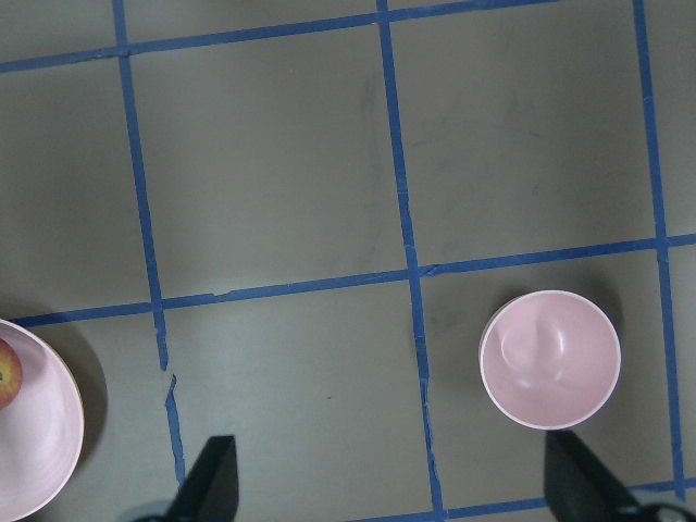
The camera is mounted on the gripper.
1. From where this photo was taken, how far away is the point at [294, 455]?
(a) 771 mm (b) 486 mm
b
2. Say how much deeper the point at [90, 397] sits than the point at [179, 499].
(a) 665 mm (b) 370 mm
b
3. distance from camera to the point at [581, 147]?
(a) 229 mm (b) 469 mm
b
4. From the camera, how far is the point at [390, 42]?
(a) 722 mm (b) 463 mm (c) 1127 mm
b
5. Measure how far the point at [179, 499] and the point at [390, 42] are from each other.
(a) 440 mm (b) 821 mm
a
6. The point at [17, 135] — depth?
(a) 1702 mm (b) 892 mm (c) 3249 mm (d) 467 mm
d
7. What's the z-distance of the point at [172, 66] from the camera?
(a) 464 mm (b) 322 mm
a
